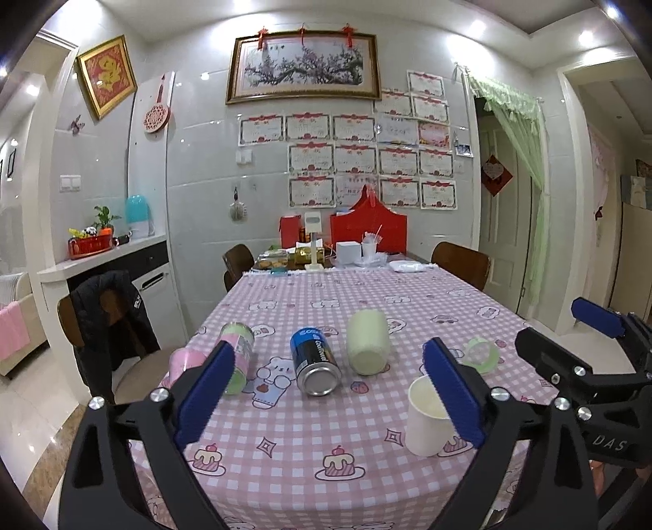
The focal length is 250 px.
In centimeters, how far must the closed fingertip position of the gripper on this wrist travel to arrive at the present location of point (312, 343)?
25.3

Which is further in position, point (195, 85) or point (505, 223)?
point (505, 223)

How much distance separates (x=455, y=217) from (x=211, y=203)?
1572 mm

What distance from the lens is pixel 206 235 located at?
1.425 meters

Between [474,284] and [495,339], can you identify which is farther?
[474,284]

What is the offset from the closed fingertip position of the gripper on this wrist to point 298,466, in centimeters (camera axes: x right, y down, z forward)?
(-3.4, 18.3, 9.0)

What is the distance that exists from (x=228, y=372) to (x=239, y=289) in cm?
74.8

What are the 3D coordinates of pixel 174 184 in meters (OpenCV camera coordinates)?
(-0.984, -0.562, 1.318)

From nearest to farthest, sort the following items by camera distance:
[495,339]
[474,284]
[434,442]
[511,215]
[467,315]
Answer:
[434,442] → [495,339] → [467,315] → [474,284] → [511,215]

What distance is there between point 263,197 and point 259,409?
50.83 inches

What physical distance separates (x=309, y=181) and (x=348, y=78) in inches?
28.65

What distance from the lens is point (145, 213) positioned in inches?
49.18

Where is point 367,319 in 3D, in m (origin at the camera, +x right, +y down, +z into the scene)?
(0.067, 0.081, 0.427)

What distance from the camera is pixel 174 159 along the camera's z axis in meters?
1.272

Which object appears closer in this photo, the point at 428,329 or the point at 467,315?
the point at 428,329

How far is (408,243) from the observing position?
5.039 feet

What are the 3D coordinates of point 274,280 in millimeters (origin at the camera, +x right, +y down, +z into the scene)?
(-197, 27, 901)

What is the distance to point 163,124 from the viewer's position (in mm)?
1140

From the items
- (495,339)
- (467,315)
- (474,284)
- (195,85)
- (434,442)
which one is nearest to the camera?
(434,442)

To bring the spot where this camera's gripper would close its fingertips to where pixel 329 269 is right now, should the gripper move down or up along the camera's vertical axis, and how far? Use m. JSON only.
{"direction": "up", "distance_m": 0.049}

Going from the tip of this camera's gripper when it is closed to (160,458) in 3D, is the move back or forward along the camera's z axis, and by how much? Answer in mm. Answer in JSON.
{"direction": "back", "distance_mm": 90}

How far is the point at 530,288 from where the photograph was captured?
1.775m

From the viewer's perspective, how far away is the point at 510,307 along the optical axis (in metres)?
2.017

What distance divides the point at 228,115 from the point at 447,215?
1.537 meters

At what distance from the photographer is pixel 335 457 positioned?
23.4cm

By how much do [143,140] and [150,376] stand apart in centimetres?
146.7

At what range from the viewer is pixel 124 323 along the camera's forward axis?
801 mm
